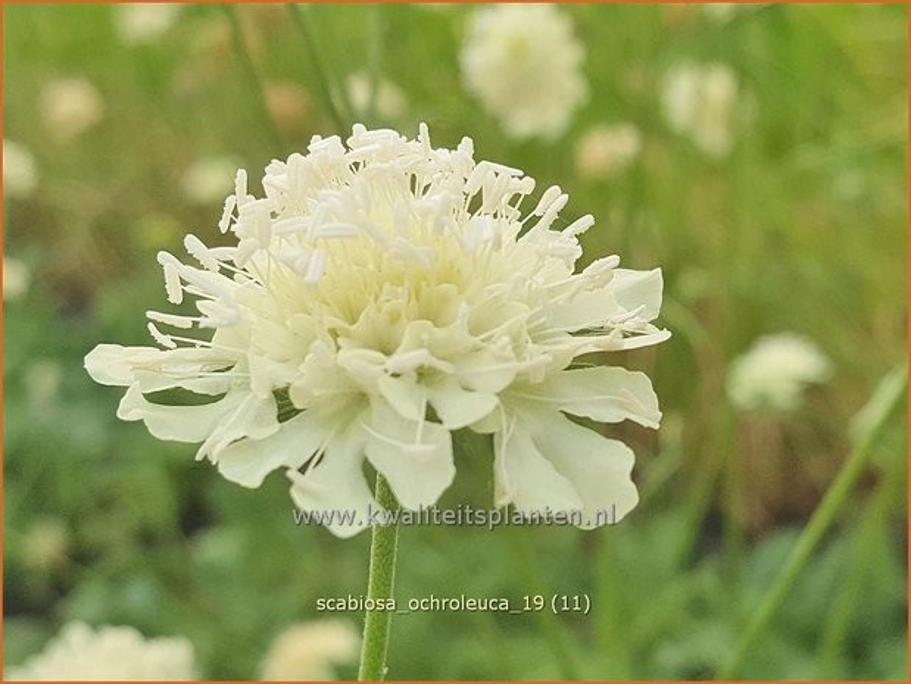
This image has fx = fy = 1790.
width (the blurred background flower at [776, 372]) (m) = 0.028
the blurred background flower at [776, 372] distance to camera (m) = 0.482
